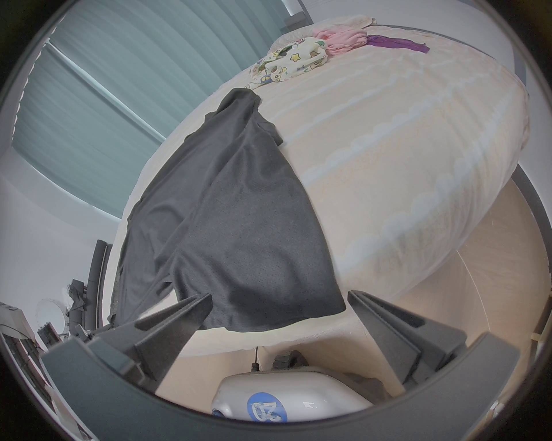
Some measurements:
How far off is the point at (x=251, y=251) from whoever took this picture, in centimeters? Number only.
12.2
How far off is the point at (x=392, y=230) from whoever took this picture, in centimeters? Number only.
8.6
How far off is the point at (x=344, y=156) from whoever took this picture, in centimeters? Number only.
12.2
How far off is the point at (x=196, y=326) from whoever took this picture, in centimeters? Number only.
6.9
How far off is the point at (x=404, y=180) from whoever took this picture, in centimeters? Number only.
8.9
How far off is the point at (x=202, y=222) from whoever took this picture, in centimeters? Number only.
15.9
